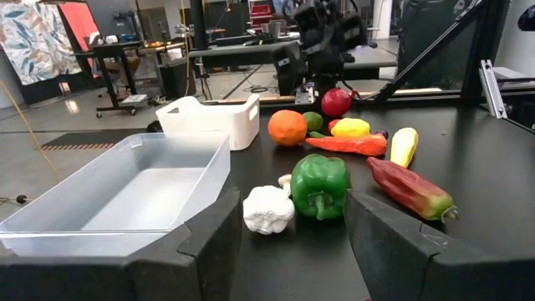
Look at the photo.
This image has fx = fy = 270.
Which is nearer the left edge of the frame, the red pepper seen at (415,192) or the green pepper seen at (320,185)? the green pepper
Picture this frame reflected across its vertical center line. On which side of the green pepper seen at (320,185), left or right, does the red pepper seen at (415,192) land? left
